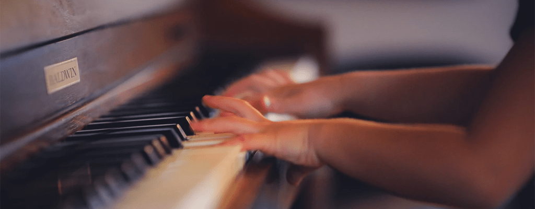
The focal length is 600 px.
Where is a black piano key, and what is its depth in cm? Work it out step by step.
Location: (136, 128)
Edge pixels: (72, 135), (182, 129)
Size in pixels = sqrt((182 - 72)^2 + (135 - 129)^2) = 110 px
True size ≈ 9.1 cm
Distance = focal length * true size / size in pixels = 600 * 9.1 / 110 = 49.6 cm
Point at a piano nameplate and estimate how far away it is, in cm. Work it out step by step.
Location: (61, 74)
Edge pixels: (46, 85), (77, 65)
Size in pixels = sqrt((77 - 46)^2 + (85 - 65)^2) = 37 px
True size ≈ 3.1 cm
Distance = focal length * true size / size in pixels = 600 * 3.1 / 37 = 50.3 cm
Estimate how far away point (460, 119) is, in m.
0.714
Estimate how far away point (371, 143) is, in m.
0.527
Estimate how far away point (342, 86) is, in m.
0.735
